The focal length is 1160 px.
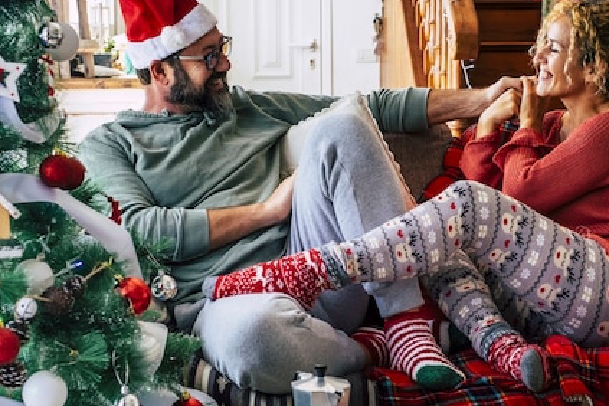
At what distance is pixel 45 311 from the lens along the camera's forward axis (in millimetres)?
1688

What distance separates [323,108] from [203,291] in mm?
771

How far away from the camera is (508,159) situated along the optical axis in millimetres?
2633

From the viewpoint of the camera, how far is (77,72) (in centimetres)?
496

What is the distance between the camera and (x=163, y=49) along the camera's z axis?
2.85m

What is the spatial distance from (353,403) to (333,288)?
0.75 ft

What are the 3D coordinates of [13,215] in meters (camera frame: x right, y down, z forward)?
(-0.42, 0.02, 1.68)

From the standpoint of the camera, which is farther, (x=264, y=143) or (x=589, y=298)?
(x=264, y=143)

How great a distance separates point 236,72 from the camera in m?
7.31

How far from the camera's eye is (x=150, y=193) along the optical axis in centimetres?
267

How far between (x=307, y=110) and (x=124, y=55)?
274cm

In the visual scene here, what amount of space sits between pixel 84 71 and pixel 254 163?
2.38 meters

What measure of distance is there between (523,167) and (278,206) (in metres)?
0.55

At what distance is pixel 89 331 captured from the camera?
1.73m

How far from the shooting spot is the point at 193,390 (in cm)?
206

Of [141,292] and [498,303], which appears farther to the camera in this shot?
[498,303]

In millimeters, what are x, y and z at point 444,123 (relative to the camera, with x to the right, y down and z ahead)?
(360, -206, 2976)

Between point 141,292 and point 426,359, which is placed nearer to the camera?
point 141,292

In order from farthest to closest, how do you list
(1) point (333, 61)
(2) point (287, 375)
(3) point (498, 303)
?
(1) point (333, 61) → (3) point (498, 303) → (2) point (287, 375)

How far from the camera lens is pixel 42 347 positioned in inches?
65.6

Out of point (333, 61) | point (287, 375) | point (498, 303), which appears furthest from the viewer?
point (333, 61)

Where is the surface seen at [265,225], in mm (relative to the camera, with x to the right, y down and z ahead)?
(-86, 49, 2579)

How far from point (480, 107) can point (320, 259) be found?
859 millimetres
